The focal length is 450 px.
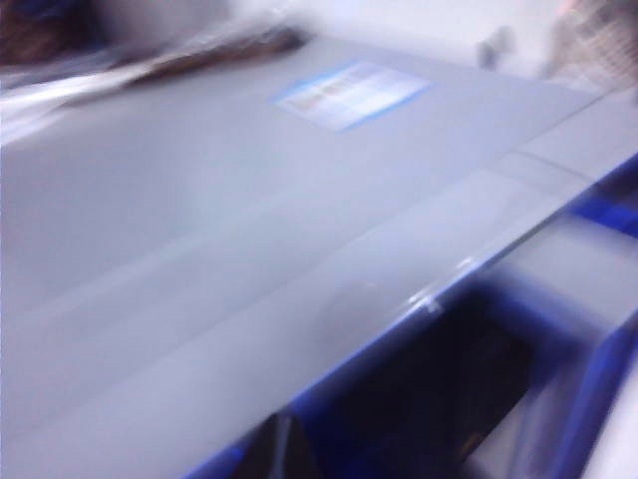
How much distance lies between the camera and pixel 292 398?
0.10 metres

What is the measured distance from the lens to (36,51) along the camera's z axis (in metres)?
0.40

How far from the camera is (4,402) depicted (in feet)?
0.37
